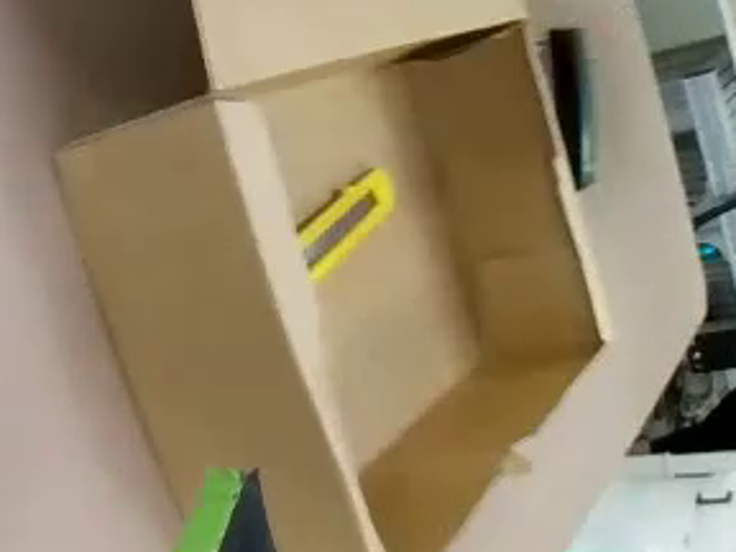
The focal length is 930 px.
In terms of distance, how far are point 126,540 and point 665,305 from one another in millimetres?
601

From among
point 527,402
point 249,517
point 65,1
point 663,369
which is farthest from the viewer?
point 663,369

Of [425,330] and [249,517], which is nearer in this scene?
[249,517]

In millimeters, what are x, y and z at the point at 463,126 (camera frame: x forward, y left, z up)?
(492, -51, 80)

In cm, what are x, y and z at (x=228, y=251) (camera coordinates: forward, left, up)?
(28.7, 4.3, 0.7)

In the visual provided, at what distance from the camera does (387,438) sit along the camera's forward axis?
17.89 inches

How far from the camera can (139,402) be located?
0.339 metres

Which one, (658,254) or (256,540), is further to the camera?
(658,254)

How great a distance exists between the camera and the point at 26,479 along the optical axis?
297 mm

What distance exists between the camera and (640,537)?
809mm

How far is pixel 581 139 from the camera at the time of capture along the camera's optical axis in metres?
0.608

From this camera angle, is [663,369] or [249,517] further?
[663,369]

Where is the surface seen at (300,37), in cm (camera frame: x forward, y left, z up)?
(30.0, 2.3, 7.9)

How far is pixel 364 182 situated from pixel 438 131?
71 mm

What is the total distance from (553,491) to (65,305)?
376 millimetres

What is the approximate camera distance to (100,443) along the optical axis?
1.066ft

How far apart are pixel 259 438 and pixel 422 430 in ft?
0.551

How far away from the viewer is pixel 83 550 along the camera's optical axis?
31.0 centimetres

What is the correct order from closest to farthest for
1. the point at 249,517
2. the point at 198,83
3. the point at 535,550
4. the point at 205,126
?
the point at 249,517 → the point at 205,126 → the point at 198,83 → the point at 535,550

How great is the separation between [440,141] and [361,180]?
0.233ft

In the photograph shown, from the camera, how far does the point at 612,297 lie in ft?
2.323

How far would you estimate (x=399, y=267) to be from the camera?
1.573 ft

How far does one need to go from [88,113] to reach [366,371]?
0.617ft
